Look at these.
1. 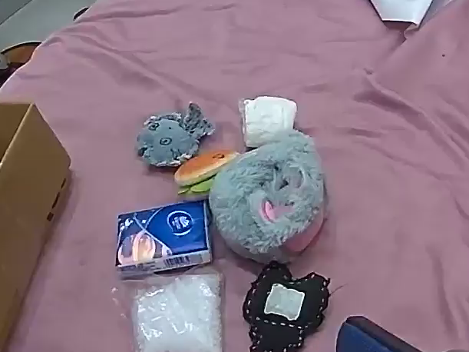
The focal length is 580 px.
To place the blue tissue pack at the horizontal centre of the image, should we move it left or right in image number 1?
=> right
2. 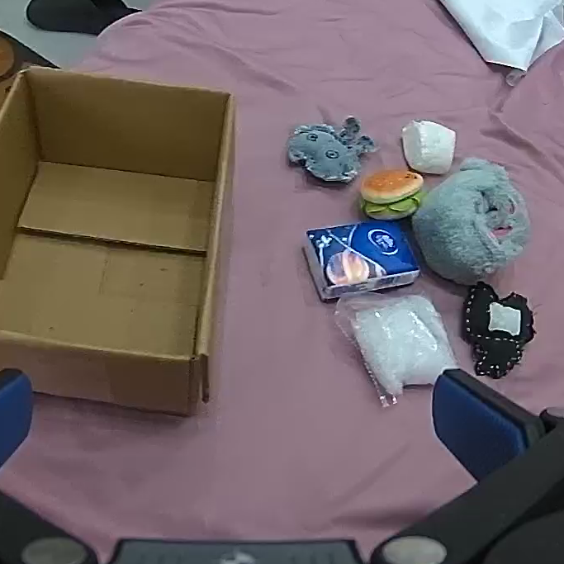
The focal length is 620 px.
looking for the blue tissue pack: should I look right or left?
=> right
